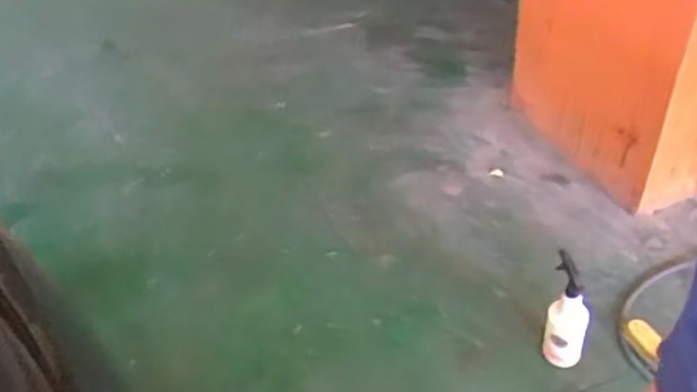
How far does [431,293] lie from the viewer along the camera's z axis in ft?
6.071

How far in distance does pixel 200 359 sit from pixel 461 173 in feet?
3.022

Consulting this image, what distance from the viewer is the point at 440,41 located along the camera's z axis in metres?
2.491

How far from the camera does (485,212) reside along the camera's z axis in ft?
6.401

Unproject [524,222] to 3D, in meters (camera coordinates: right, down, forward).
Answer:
(0.461, 0.069, 1.892)

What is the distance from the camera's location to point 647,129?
1.928m

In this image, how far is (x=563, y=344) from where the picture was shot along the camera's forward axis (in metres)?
1.600

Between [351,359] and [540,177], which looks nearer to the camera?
[351,359]

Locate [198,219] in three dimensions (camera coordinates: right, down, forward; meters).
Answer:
(-0.419, 0.067, 2.016)

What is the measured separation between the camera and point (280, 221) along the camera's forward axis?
198.7cm

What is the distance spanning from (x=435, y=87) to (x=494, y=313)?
856 mm

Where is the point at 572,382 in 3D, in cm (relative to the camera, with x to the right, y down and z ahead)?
(50.2, 41.8, 162.0)

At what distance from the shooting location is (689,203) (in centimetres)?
197.5

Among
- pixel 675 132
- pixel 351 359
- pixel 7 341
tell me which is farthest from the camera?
pixel 675 132

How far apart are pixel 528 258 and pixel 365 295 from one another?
16.86 inches

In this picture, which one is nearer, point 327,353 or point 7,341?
point 7,341

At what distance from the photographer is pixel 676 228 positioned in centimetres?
193.5

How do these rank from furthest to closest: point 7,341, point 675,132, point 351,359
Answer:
point 675,132
point 351,359
point 7,341

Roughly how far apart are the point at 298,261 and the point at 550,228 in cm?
66.4

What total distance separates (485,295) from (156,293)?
0.890m

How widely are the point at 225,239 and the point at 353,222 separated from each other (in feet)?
1.166

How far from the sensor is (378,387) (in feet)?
5.403

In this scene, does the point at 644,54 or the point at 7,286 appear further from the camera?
the point at 644,54
